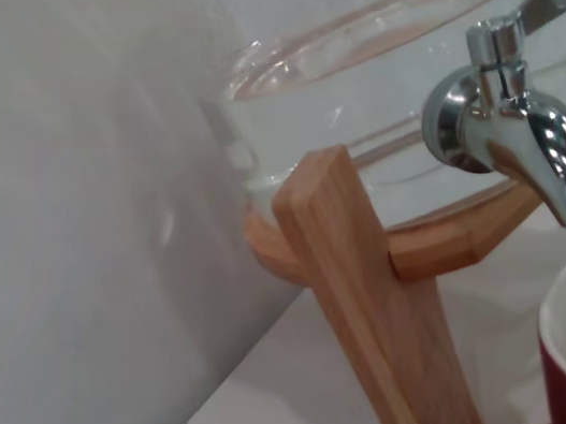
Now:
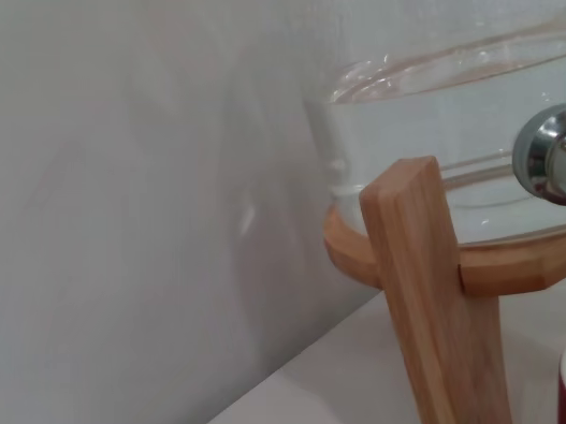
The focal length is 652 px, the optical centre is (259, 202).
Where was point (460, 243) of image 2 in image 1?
[386, 227]
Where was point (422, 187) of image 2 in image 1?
[336, 181]
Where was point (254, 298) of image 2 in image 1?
[190, 307]
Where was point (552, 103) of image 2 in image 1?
[455, 66]
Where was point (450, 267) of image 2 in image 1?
[380, 257]
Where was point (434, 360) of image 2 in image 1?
[380, 358]
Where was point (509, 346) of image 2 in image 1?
[453, 305]
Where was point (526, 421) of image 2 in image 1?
[482, 383]
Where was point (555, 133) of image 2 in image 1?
[462, 99]
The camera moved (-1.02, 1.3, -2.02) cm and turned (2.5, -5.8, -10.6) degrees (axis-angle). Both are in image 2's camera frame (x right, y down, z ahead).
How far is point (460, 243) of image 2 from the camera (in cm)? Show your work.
Same point in image 1: (386, 227)
Lens distortion: small
With the camera's turn undone = (386, 227) rotated by (-2.5, 5.8, 10.6) degrees = (447, 286)
Parallax in y = 286 − 243 = 43 px
Pixels from centre = 286 − 202 = 84 px
Depth = (focal length × move down − pixels from centre × move ahead) ÷ parallax = (652 × 1.3 − 84 × (-2.02)) ÷ 43 = (847.6 − (-169.68)) ÷ 43 = 1017.28 ÷ 43 = 23.7 cm
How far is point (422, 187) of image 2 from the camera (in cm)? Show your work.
Same point in image 1: (336, 181)
Lens distortion: small
With the camera's turn undone = (336, 181) rotated by (-2.5, 5.8, 10.6) degrees = (404, 230)
Parallax in y = 230 − 187 = 43 px
Pixels from centre = 230 − 202 = 28 px
Depth = (focal length × move down − pixels from centre × move ahead) ÷ parallax = (652 × 1.3 − 28 × (-2.02)) ÷ 43 = (847.6 − (-56.56)) ÷ 43 = 904.16 ÷ 43 = 21.0 cm
